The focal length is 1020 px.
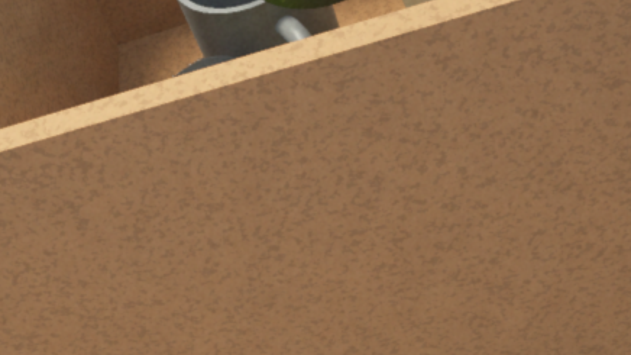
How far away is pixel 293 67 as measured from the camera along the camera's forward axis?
24.1 cm

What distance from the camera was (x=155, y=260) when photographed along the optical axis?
0.950 feet

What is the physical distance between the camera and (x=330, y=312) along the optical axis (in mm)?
322

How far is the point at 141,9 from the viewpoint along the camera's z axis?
0.588m

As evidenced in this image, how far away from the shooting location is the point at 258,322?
0.321 metres
